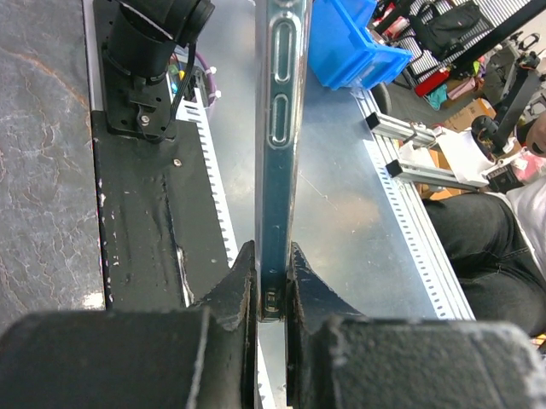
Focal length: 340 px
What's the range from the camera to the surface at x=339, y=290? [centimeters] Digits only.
41.7
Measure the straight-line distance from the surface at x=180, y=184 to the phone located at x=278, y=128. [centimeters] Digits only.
28.3
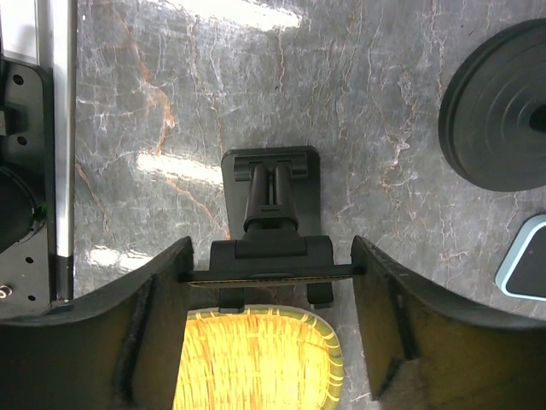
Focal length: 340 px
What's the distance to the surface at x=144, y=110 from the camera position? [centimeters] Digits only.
22.7
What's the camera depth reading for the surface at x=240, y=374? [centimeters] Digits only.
32.7
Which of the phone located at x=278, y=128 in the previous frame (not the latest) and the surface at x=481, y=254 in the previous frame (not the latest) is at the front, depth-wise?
phone located at x=278, y=128 in the previous frame (not the latest)
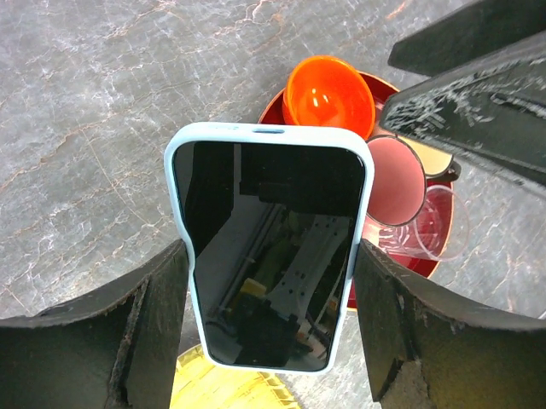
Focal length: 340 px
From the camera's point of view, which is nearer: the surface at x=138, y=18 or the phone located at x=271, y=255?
phone located at x=271, y=255
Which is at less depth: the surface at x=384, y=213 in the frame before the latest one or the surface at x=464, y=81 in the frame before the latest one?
surface at x=464, y=81 in the frame before the latest one
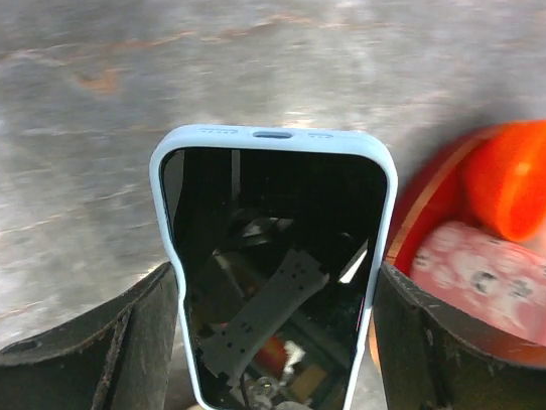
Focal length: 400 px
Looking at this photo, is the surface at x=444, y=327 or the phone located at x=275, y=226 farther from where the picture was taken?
phone located at x=275, y=226
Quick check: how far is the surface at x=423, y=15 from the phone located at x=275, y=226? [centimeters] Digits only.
23.1
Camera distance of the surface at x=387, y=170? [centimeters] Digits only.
11.4
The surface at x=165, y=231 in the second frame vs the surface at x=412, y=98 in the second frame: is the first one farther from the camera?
yes
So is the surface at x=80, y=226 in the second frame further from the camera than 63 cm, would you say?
no
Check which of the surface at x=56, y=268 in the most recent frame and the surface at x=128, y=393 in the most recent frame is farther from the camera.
surface at x=56, y=268 in the most recent frame
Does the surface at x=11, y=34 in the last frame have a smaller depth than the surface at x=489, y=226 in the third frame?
yes
